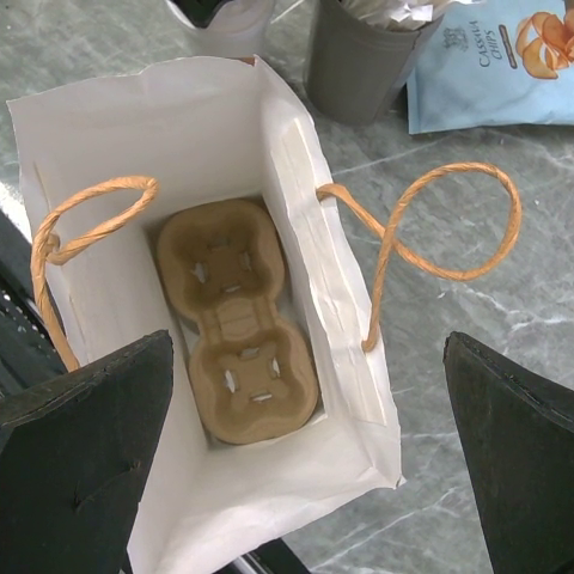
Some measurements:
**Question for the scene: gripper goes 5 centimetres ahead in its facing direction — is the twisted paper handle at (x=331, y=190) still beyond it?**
yep

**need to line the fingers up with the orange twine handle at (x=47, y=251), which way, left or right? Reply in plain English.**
The orange twine handle at (x=47, y=251) is positioned to the gripper's left.

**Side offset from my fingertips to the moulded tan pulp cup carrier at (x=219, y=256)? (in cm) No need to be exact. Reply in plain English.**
The sideways correction needed to align the end effector with the moulded tan pulp cup carrier at (x=219, y=256) is 10 centimetres left.

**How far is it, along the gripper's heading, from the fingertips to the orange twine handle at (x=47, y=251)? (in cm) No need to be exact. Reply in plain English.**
Only counting the approach direction, the orange twine handle at (x=47, y=251) is forward of the fingertip plane by 3 centimetres.

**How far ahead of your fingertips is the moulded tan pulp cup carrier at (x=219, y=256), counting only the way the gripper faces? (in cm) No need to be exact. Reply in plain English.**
Along the gripper's pointing direction, the moulded tan pulp cup carrier at (x=219, y=256) lies ahead of the fingertips by 23 centimetres.

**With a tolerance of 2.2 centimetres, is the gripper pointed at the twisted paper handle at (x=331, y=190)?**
yep

